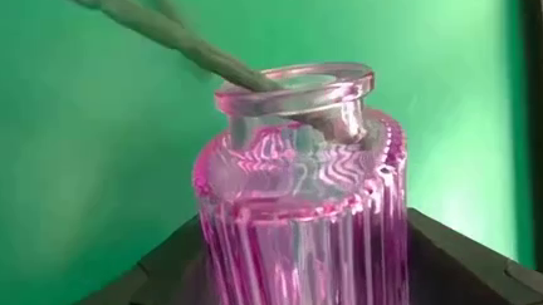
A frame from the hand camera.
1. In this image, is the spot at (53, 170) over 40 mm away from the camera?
yes
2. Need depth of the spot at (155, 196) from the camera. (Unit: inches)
4.8 in
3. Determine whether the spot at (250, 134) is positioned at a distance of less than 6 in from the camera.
yes
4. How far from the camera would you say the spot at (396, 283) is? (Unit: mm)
86 mm
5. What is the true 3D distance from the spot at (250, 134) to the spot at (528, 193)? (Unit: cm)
27.6 cm
